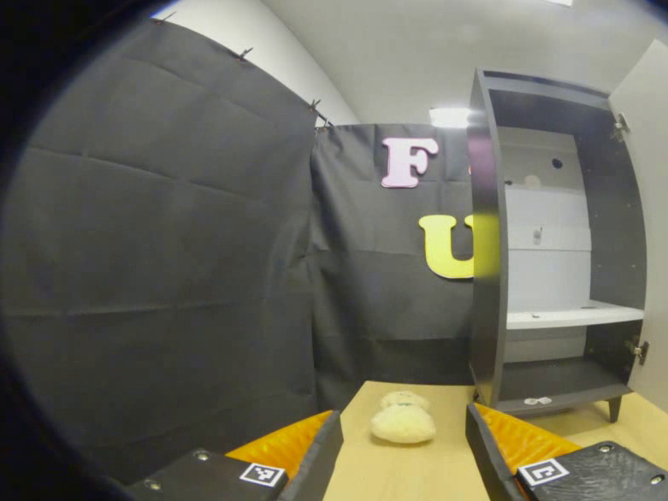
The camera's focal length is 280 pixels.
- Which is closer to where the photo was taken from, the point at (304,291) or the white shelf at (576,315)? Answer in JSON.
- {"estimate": "white shelf at (576,315)"}
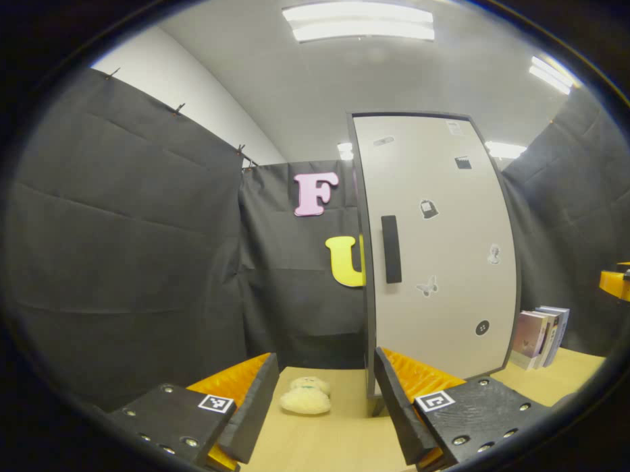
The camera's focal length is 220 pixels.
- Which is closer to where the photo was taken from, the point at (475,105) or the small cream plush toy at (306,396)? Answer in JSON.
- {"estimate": "small cream plush toy at (306,396)"}
